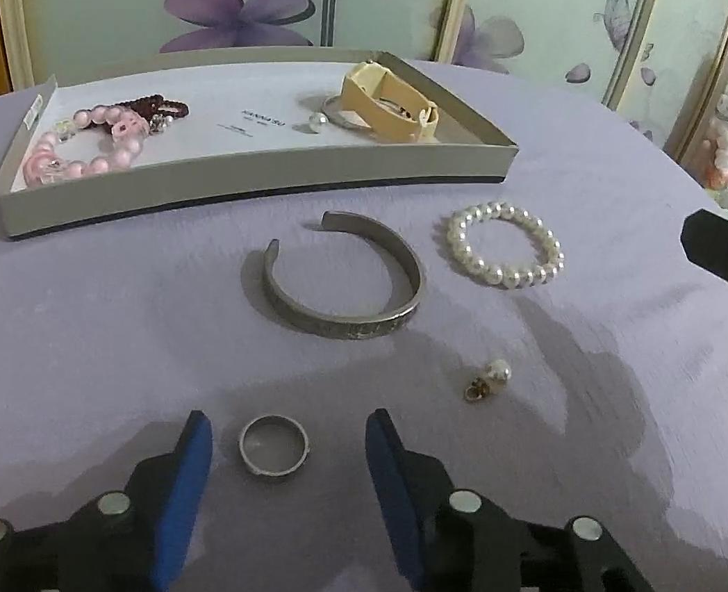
The grey tray at x=258, y=177 appears at a camera distance of 19 cm.
The silver cuff at x=340, y=322 appears at a camera distance of 15 cm.
The pearl earring at x=489, y=379 appears at a camera distance of 15 cm.
The surface at x=15, y=229 appears at a camera distance of 15 cm.
The surface at x=160, y=174 appears at a camera distance of 17 cm.
The surface at x=503, y=25 appears at a camera distance of 85 cm.
